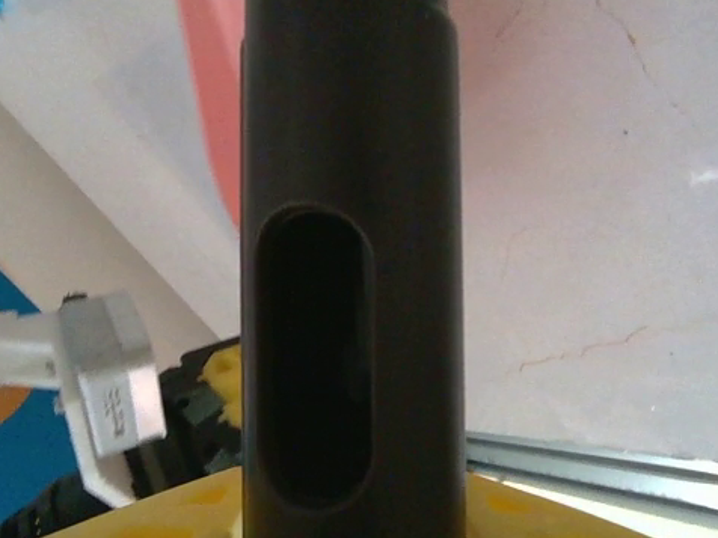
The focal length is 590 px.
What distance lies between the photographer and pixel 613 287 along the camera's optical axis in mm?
242

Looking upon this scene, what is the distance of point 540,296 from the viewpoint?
276mm

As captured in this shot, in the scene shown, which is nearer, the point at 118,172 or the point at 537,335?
the point at 537,335

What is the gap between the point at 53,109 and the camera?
0.573 m

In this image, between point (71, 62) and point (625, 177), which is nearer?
point (625, 177)

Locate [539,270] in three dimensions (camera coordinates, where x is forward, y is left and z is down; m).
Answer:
(0.264, -0.080, 0.001)

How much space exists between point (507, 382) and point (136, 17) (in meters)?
0.306

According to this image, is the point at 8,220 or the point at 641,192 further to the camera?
the point at 8,220

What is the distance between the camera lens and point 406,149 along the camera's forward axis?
5.3cm

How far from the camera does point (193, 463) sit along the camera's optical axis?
0.217 metres

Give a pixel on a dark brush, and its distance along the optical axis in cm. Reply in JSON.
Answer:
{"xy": [346, 225], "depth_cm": 5.5}

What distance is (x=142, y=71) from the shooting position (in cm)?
39.2

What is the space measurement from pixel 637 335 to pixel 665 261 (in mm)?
47

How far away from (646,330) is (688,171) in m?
0.083

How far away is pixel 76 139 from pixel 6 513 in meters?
0.438

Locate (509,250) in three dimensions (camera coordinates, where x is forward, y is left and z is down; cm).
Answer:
(27.0, -6.8, -0.8)

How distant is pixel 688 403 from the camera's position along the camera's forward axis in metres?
0.258

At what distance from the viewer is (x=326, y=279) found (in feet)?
0.186
